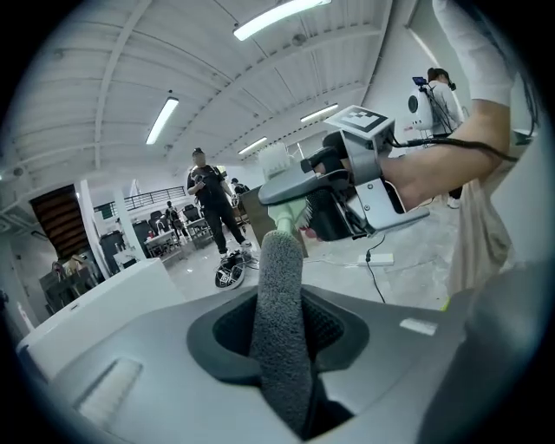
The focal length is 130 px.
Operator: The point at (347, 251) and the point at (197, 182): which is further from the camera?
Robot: the point at (197, 182)
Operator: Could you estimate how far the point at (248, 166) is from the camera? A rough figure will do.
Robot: approx. 5.4 meters
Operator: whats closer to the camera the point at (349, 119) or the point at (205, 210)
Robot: the point at (349, 119)
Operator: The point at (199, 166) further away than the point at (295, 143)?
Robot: no
